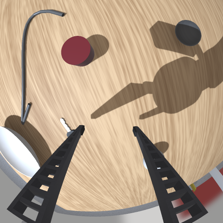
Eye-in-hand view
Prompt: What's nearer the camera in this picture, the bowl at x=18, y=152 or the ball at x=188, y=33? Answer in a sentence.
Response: Between the bowl at x=18, y=152 and the ball at x=188, y=33, the lens is nearest to the ball.

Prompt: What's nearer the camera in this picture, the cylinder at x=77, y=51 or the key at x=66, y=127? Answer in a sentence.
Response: Between the cylinder at x=77, y=51 and the key at x=66, y=127, the lens is nearest to the cylinder.

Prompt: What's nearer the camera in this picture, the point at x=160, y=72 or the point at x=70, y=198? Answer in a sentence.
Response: Between the point at x=160, y=72 and the point at x=70, y=198, the lens is nearest to the point at x=160, y=72.

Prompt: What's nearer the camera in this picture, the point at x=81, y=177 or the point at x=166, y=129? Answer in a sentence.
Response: Between the point at x=81, y=177 and the point at x=166, y=129, the lens is nearest to the point at x=166, y=129.

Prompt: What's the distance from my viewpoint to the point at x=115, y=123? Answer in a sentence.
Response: In this image, the depth of the point at x=115, y=123 is roughly 15.3 cm.

